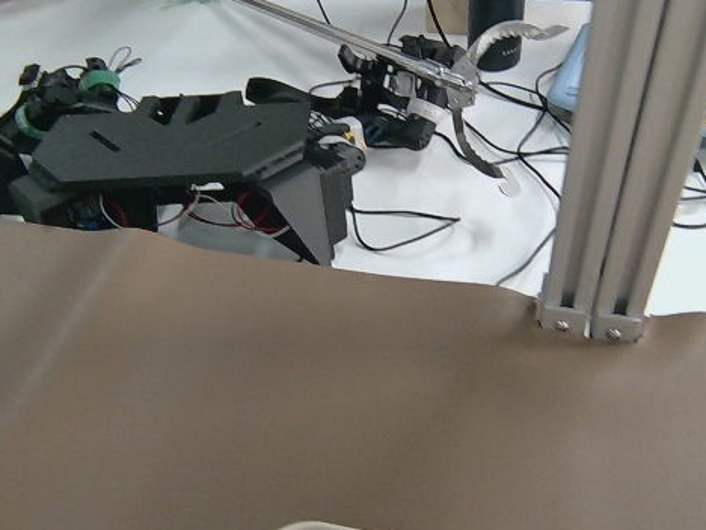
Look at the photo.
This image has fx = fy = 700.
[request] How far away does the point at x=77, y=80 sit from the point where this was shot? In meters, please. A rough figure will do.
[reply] 0.78 meters.
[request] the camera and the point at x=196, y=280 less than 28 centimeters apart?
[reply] No.
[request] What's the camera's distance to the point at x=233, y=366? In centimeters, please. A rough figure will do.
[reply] 47 centimeters.
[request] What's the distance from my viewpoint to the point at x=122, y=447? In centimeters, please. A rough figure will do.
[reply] 44 centimeters.
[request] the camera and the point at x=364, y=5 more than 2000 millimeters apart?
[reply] No.
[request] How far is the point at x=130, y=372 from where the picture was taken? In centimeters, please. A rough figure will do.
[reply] 48 centimeters.
